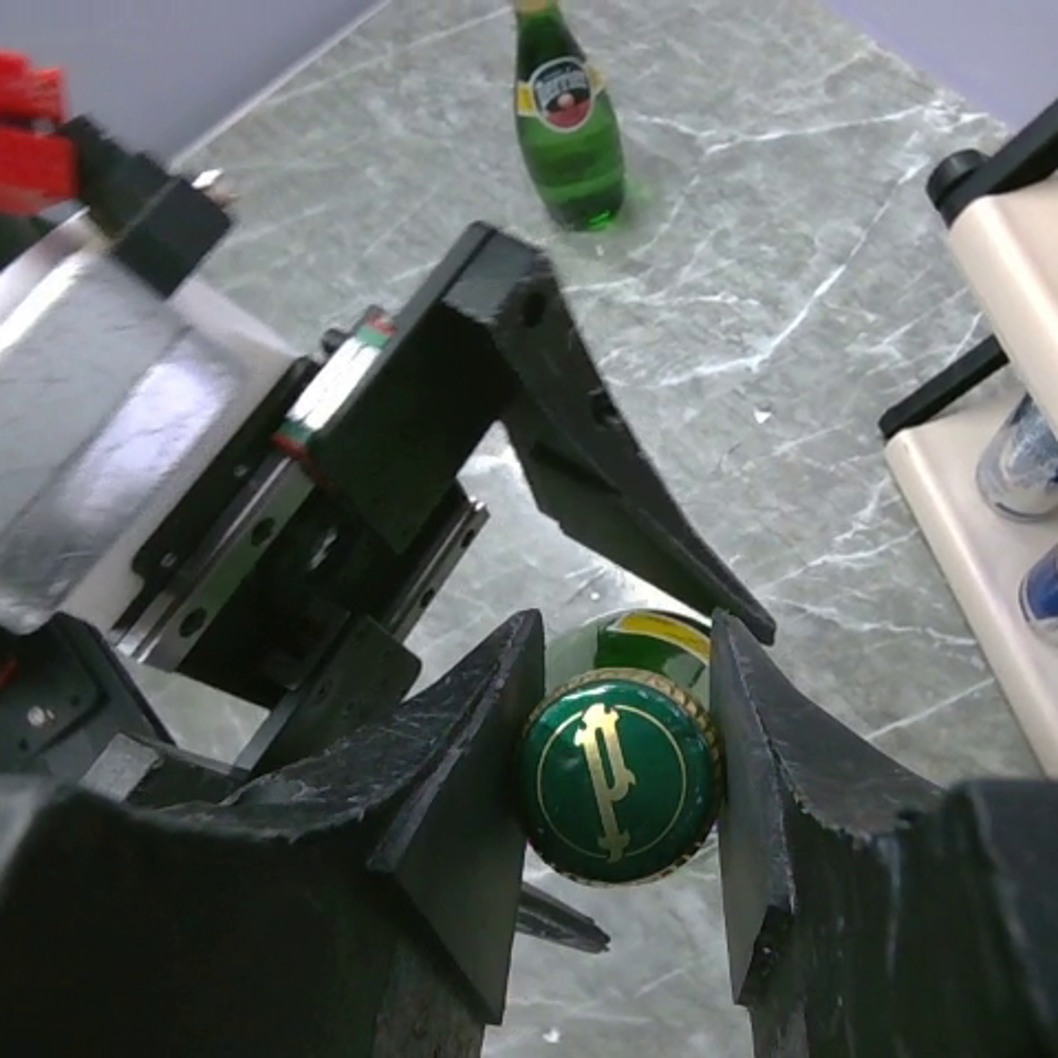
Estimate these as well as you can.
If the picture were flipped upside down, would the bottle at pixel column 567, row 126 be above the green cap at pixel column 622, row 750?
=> no
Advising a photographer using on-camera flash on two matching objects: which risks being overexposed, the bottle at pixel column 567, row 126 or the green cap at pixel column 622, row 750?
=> the green cap
